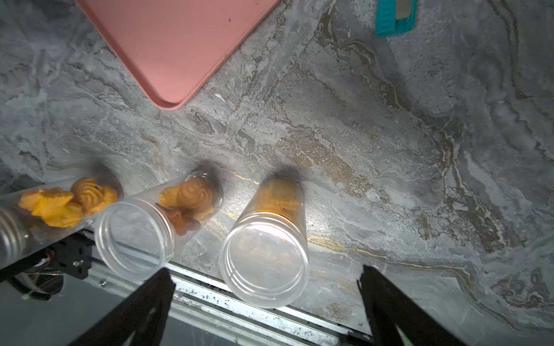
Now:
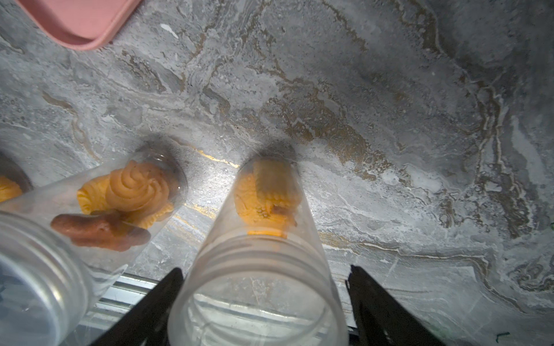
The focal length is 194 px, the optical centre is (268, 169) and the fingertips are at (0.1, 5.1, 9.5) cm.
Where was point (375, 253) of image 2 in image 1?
[366, 259]
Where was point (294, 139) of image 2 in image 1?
[299, 165]
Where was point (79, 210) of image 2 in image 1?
[161, 205]
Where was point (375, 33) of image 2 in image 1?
[351, 96]
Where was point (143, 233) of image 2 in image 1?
[196, 222]
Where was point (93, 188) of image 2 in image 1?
[169, 192]
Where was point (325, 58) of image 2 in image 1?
[318, 112]
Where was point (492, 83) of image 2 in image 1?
[443, 128]
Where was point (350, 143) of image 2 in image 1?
[339, 169]
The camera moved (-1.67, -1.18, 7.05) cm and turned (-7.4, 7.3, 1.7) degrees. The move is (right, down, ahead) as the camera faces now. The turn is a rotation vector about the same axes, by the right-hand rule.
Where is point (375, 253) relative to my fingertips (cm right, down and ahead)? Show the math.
In image 1: (366, 259)
Lens distortion: small
With the camera's turn undone = (366, 259) rotated by (7.4, -7.3, -1.7) degrees = (335, 224)
Disparity in x = 335 − 375 = -40 px
Pixels from centre = 335 − 268 = 67 px
Depth = (focal length × move right − pixels from centre × move ahead) / disparity = (194 × (-1.67) − 67 × 7.05) / (-40) = (-323.98 − 472.35) / (-40) = -796.33 / (-40) = 19.9 cm
Right of the camera ≈ 11.0 cm
Down from the camera ≈ 8.1 cm
From the fingertips = (right, down, depth) − fingertips = (11.0, 8.1, 19.9) − (0.1, 5.1, 9.5) = (10.9, 3.0, 10.4) cm
Would the fingertips close on that exact spot? no
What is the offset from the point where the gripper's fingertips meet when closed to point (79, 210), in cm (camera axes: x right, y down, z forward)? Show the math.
In image 1: (161, 205)
Lens distortion: small
With the camera's turn undone = (161, 205) rotated by (7.4, -7.3, -1.7) degrees = (129, 185)
Disparity in x = 129 − 79 = 50 px
Pixels from centre = 129 − 268 = -139 px
Depth = (focal length × move right − pixels from centre × move ahead) / disparity = (194 × (-1.67) − (-139) × 7.05) / 50 = (-323.98 − (-979.95)) / 50 = 655.97 / 50 = 13.1 cm
Right of the camera ≈ -12.8 cm
Down from the camera ≈ 2.6 cm
From the fingertips = (right, down, depth) − fingertips = (-12.8, 2.6, 13.1) − (0.1, 5.1, 9.5) = (-12.9, -2.5, 3.6) cm
Would the fingertips close on that exact spot? no
